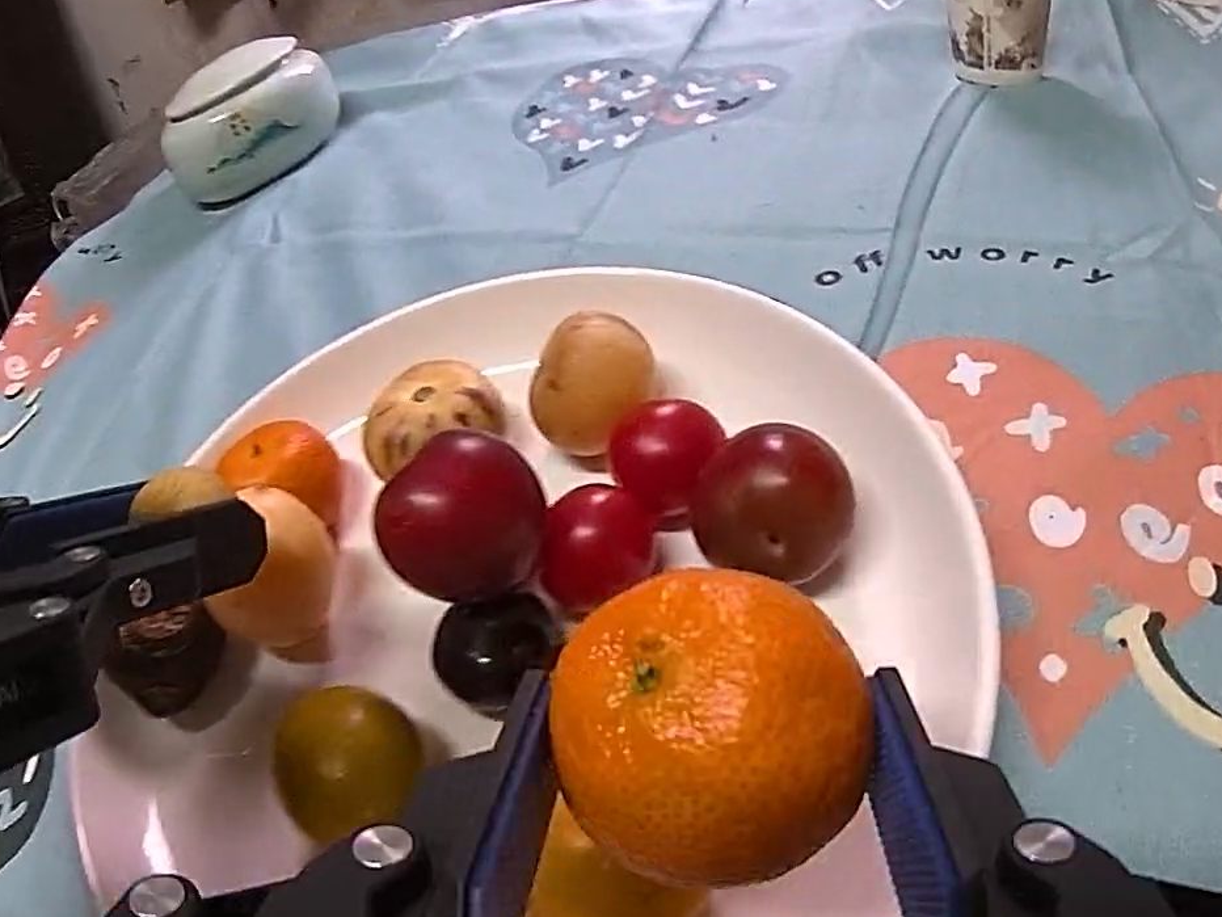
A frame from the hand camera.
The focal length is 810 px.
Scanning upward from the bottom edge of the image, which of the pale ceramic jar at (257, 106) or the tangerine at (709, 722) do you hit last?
The pale ceramic jar

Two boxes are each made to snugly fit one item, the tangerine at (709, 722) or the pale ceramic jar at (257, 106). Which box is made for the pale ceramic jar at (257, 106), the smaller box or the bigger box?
The bigger box

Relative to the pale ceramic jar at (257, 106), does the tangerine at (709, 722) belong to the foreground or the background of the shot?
The foreground

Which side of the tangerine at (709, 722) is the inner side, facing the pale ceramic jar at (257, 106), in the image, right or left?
Left

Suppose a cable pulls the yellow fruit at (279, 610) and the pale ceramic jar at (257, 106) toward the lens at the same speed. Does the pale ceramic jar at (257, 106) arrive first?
No

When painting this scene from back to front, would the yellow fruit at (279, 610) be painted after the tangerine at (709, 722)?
No

